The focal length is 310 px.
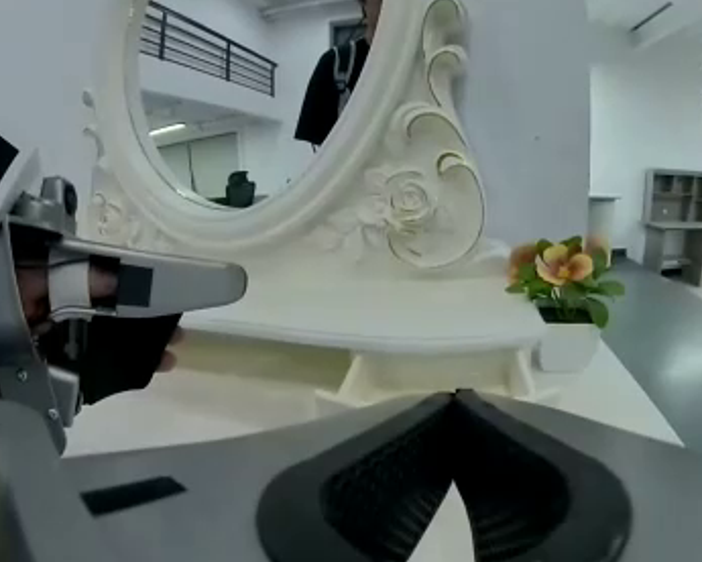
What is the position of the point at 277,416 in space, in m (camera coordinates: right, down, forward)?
(-0.077, 0.134, 0.313)

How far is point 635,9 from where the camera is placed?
1280 millimetres

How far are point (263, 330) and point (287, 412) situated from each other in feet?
0.291

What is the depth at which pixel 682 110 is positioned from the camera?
1.689 m

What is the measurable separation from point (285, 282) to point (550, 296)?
1.027 feet

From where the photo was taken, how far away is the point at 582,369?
0.853ft

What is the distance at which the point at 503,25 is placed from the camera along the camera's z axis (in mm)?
249

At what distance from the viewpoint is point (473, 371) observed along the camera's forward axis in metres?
0.249

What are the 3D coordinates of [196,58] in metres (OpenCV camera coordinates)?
(-2.102, -2.589, 3.286)

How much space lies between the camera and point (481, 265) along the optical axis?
1.070ft

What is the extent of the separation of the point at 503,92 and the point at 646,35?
141.49 inches

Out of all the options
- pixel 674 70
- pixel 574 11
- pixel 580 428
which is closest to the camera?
pixel 580 428

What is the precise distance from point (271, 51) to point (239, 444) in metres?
4.754

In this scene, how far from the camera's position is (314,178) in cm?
33.9

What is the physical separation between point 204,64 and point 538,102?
4.584 m

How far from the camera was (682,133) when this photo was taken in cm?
176.7

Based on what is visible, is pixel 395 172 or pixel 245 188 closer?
pixel 395 172

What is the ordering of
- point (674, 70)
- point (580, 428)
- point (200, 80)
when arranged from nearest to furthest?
point (580, 428), point (674, 70), point (200, 80)

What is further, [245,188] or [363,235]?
[245,188]

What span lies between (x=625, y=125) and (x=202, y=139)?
17.469 ft

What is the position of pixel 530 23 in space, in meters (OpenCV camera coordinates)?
(0.187, -0.302, 0.239)

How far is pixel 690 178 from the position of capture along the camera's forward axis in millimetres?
1835

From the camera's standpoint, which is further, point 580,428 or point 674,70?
point 674,70
